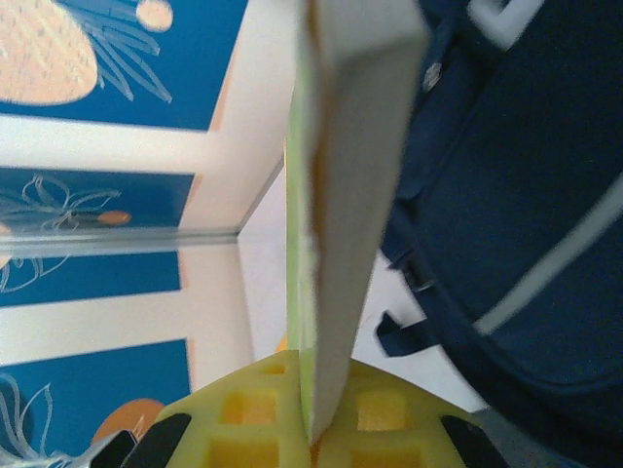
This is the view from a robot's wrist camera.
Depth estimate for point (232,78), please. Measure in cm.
About 49.0cm
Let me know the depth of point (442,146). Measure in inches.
About 10.7in
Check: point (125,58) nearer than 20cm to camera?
No
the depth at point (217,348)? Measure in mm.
About 855mm
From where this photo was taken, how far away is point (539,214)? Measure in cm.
About 20.2cm
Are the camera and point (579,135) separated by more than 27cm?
No
